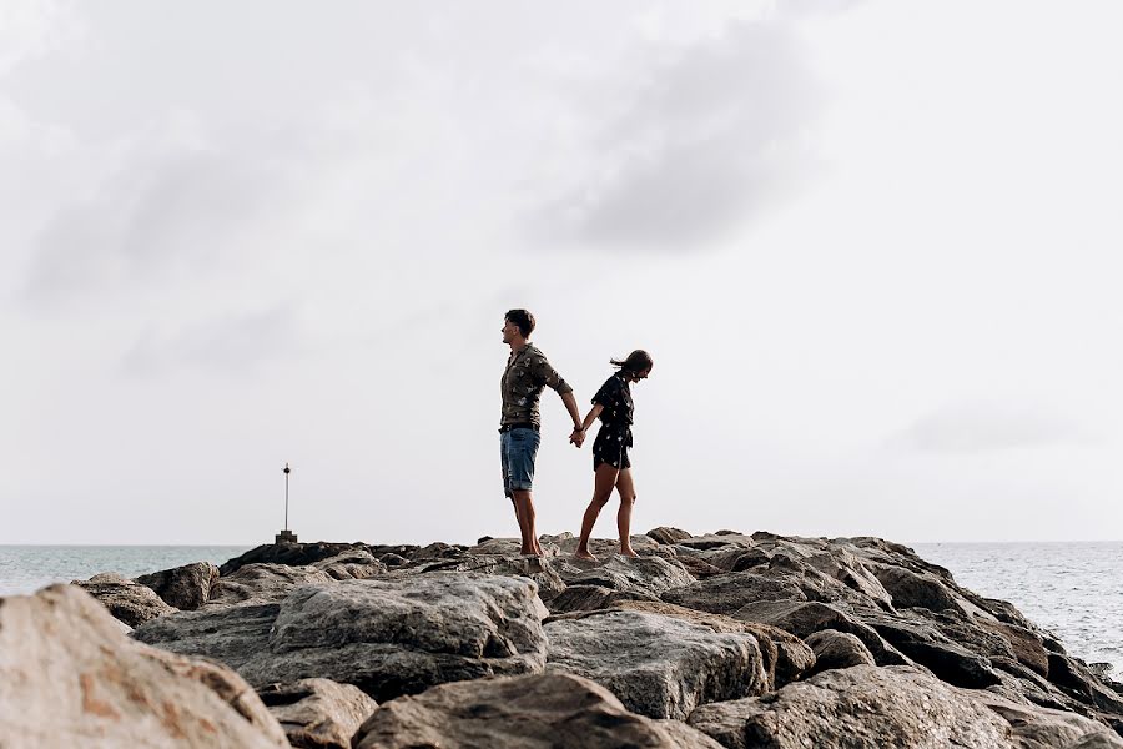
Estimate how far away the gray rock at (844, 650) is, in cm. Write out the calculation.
Endpoints: (813, 669), (875, 661)
Physical span ≈ 28.6 cm
Span in pixels = √((875 − 813)² + (669 − 661)²) = 63 px
Focal length ≈ 1090 px
Depth = focal length × physical span ÷ span in pixels = 1090 × 28.6 ÷ 63 = 494.8 cm
